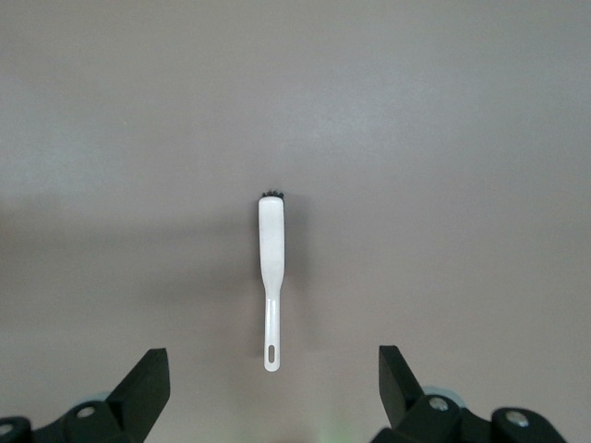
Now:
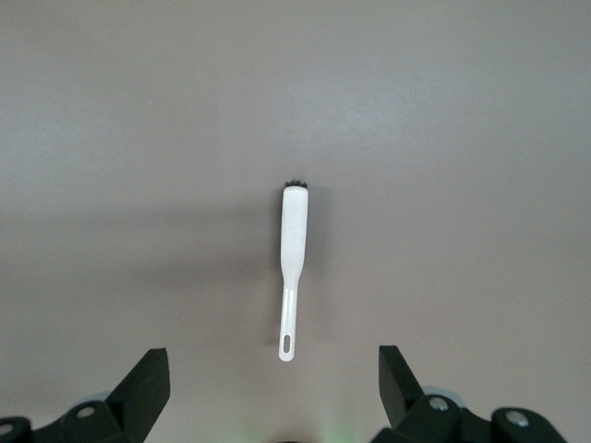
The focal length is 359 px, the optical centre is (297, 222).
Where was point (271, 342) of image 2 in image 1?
[257, 353]
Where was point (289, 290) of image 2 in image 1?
[271, 300]
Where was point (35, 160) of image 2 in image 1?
[16, 185]
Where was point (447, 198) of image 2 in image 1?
[424, 200]
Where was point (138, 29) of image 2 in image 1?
[109, 51]
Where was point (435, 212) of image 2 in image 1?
[413, 214]
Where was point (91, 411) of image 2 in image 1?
on the gripper
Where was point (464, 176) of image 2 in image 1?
[440, 177]
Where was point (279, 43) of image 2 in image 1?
[246, 57]
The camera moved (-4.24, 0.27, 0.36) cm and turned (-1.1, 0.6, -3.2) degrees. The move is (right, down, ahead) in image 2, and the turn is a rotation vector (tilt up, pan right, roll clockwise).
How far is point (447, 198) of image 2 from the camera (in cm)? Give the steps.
Same point in image 1: (424, 200)
Lens distortion: small
Without the rotation = (424, 200) rotated by (1.1, -0.6, 3.2) degrees = (421, 200)
Shift in x = 421 - 447 = -26 px
Pixels from centre = 421 - 297 = 124 px
Depth = (focal length * move right - pixels from centre * move ahead) / shift = (359 * (-4.24) - 124 * 0.36) / (-26) = (-1522.16 - 44.64) / (-26) = -1566.8 / (-26) = 60.3 cm
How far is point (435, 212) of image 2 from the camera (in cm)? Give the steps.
Same point in image 1: (413, 214)
Lens distortion: small
Without the rotation = (413, 214) rotated by (1.1, -0.6, 3.2) degrees = (409, 214)
Shift in x = 409 - 435 = -26 px
Pixels from centre = 409 - 297 = 112 px
Depth = (focal length * move right - pixels from centre * move ahead) / shift = (359 * (-4.24) - 112 * 0.36) / (-26) = (-1522.16 - 40.32) / (-26) = -1562.48 / (-26) = 60.1 cm
